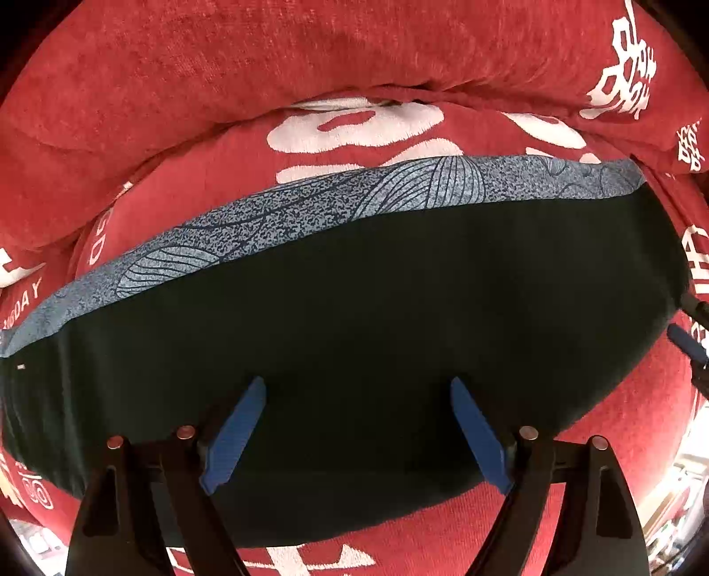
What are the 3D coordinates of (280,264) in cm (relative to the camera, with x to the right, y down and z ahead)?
(-3.7, -1.8, 12.9)

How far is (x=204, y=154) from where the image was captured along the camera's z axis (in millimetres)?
176

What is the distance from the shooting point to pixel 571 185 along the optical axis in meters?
0.143

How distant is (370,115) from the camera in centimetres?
17.4

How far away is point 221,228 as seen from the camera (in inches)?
5.07

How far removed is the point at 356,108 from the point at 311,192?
0.116 metres

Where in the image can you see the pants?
(355, 332)

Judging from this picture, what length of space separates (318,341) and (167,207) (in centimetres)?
16.5

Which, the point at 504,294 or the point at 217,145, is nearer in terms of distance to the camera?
the point at 504,294

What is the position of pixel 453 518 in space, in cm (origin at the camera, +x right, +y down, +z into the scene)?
(5.1, 11.3, 10.2)

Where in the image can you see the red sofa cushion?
[222,67]

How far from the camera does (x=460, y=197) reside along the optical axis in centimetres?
14.0

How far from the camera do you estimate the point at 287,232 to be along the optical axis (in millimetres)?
131

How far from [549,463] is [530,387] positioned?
6.1cm

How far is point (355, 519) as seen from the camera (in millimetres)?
92

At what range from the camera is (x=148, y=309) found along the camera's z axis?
129mm

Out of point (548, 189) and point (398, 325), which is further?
point (548, 189)

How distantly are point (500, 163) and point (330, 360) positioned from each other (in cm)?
15.6
